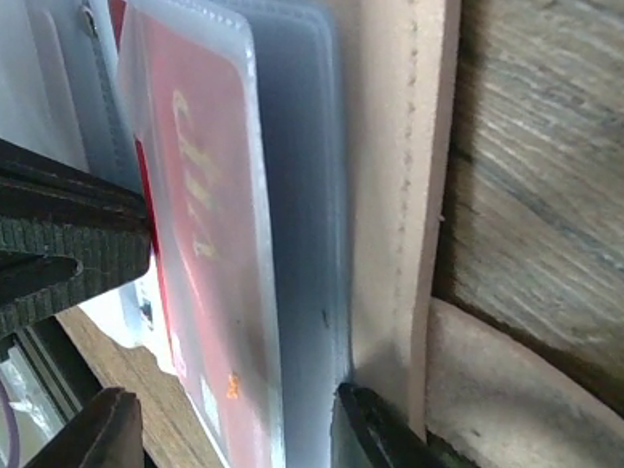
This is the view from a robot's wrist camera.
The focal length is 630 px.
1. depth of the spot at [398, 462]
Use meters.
0.07 meters
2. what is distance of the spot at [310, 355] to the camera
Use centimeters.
10 centimeters
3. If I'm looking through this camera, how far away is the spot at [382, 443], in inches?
3 inches
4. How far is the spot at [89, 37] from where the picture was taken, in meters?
0.12 meters
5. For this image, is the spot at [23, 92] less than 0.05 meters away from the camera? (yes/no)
no
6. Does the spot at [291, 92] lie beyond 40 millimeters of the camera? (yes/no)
yes
